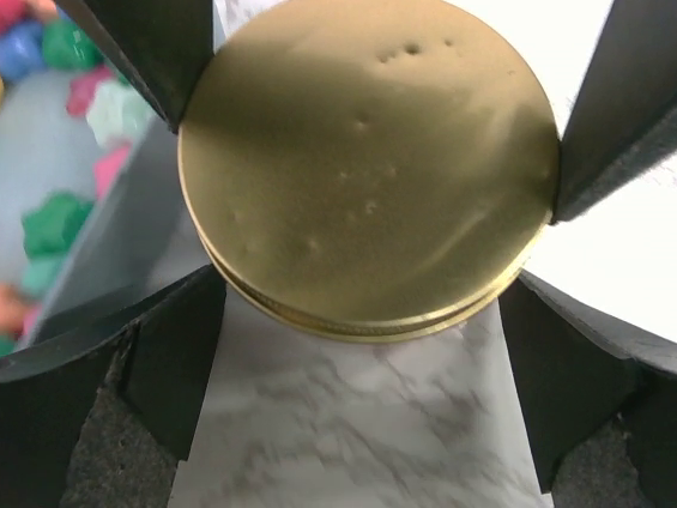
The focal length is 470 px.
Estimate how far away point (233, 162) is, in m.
0.097
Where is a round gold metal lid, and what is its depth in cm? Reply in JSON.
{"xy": [369, 135], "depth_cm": 10.0}
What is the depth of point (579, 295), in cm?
15.9
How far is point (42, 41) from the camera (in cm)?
17.0
